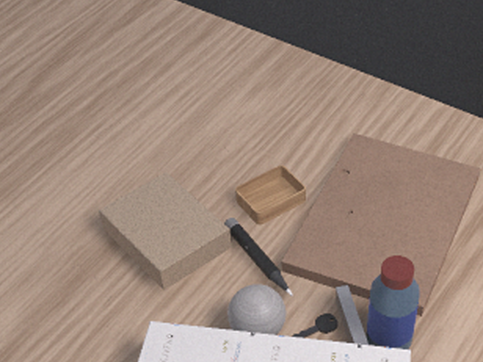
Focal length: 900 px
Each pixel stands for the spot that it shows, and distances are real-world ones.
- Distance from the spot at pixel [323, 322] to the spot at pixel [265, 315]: 8 cm
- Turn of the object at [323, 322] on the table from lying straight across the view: 27°
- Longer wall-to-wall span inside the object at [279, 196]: 6 cm
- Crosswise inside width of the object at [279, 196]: 5 cm
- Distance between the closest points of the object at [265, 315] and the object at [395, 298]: 8 cm
